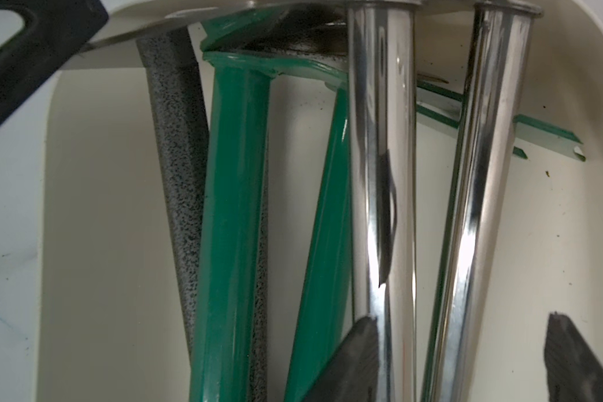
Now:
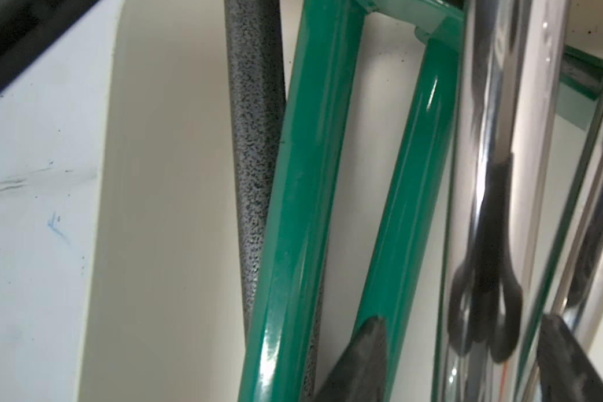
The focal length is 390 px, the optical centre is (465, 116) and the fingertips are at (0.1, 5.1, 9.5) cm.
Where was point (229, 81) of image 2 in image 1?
[158, 150]
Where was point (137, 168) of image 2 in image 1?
[77, 240]
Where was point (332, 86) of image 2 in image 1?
[247, 142]
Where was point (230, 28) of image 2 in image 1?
[154, 103]
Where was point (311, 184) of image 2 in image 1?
[234, 228]
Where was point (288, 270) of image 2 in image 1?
[222, 306]
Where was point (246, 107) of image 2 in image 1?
[175, 170]
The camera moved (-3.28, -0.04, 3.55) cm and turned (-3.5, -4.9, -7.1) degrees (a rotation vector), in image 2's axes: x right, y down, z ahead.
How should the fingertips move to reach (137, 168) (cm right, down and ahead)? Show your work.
Same point in image 1: (77, 240)
Lens distortion: small
Without the rotation = (77, 240) rotated by (3.5, 4.9, 7.1) degrees = (133, 164)
Parallax in x = 133 - 137 = -4 px, too small to triangulate
Depth by eye ~ 16.3 cm
Right of the camera ~ -13.7 cm
Down from the camera ~ 2.0 cm
From the fingertips = (right, down, depth) - fingertips = (-13.7, 2.0, 16.3) - (0.1, 5.1, 9.5) = (-13.8, -3.1, 6.8) cm
Between the fingers? no
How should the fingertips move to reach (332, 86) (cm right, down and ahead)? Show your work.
Same point in image 1: (247, 142)
Lens distortion: small
Without the rotation = (247, 142) rotated by (3.5, 4.9, 7.1) degrees = (289, 94)
Parallax in x = 289 - 332 = -43 px
Pixels from centre = 289 - 465 = -176 px
Depth = (focal length * move right - pixels from centre * move ahead) / parallax = (390 * (-3.28) - (-176) * 3.55) / (-43) = (-1279.2 - (-624.8)) / (-43) = -654.4 / (-43) = 15.2 cm
Right of the camera = (x - centre x) * depth / focal length = (332 - 465) * 15.2 / 390 = -5.2 cm
Down from the camera = (y - centre y) * depth / focal length = (86 - 116) * 15.2 / 390 = -1.2 cm
From the fingertips = (right, down, depth) - fingertips = (-5.2, -1.2, 15.2) - (0.1, 5.1, 9.5) = (-5.3, -6.3, 5.7) cm
Between the fingers? no
